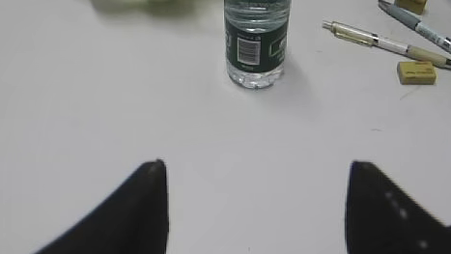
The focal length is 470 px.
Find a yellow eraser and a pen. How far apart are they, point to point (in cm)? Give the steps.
Yellow eraser: at (411, 72), depth: about 46.7 cm
Pen: at (343, 31), depth: about 51.1 cm
Offset across the image: about 7.3 cm
Depth offset = 51.1 - 46.7 = 4.4 cm
Total distance = sqrt(offset across the image^2 + depth offset^2) = sqrt(7.3^2 + 4.4^2) = 8.5 cm
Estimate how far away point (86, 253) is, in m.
0.08
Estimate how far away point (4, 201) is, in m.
0.38
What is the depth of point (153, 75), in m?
0.47
